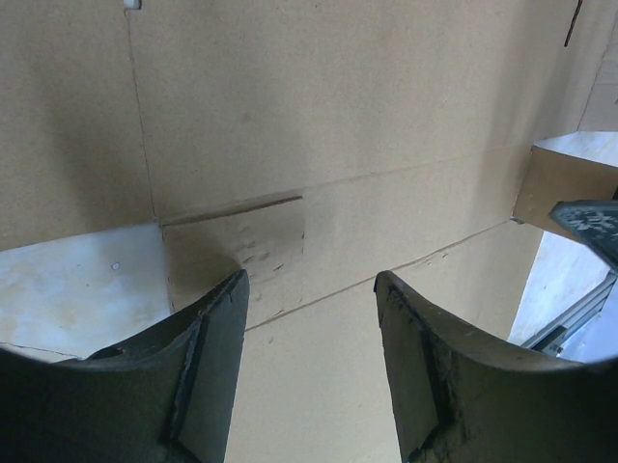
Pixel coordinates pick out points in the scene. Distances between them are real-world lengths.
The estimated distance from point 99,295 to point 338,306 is 117 mm.
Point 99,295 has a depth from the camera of 123 mm.
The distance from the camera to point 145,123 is 111 mm.
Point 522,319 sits 421 mm from the camera.
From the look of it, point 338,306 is 203 mm from the camera.
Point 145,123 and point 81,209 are 31 mm apart.
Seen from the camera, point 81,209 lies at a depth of 110 mm.
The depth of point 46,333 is 118 mm.
